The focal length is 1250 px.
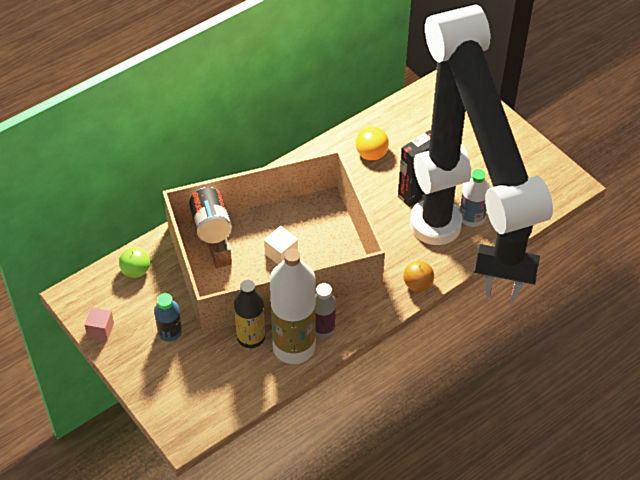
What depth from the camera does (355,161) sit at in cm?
290.1

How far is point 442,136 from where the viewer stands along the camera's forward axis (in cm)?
251.2

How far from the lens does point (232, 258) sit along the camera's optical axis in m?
2.72

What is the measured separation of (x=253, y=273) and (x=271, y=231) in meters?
0.12

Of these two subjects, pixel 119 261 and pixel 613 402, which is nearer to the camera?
pixel 119 261

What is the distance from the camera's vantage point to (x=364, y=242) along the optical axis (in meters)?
2.72

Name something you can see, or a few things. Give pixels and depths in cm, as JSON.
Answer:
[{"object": "cube", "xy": [279, 244], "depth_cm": 268.1}, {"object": "bottle", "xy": [324, 311], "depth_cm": 252.2}]

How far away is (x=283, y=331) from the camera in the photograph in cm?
247.3

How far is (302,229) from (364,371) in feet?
3.03

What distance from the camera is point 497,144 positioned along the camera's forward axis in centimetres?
227.0

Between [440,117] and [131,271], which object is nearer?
[440,117]

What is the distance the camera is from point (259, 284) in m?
2.54

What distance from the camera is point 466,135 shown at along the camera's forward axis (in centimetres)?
295.4

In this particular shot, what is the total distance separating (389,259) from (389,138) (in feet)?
1.18

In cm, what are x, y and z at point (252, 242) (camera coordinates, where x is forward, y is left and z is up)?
(274.9, 14.8, -0.5)

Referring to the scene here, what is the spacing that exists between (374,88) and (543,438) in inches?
42.19

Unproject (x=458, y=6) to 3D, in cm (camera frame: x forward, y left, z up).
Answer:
(391.7, -43.4, 73.2)

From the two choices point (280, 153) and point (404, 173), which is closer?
point (404, 173)
